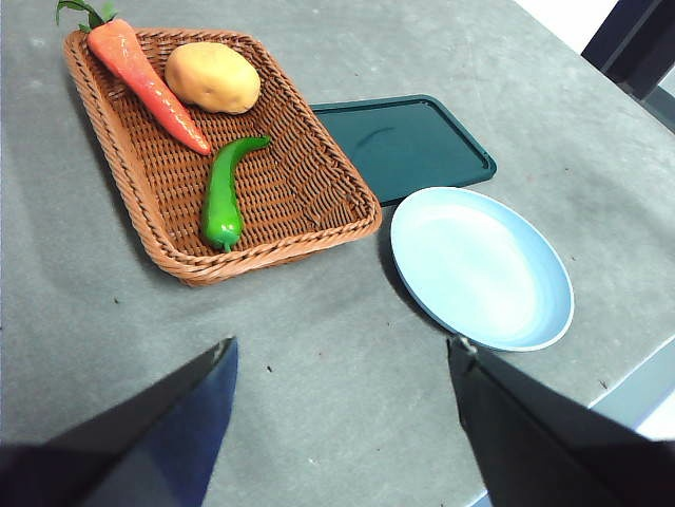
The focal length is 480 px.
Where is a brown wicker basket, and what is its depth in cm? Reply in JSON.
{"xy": [253, 195], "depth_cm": 44.4}
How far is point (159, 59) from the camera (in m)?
0.477
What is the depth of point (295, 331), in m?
0.386
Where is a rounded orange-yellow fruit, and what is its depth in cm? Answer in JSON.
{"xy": [212, 77], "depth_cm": 45.5}
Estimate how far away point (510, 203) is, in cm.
58.9
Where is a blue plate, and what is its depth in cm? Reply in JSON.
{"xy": [482, 265], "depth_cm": 50.2}
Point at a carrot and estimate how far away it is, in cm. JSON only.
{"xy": [143, 83], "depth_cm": 42.3}
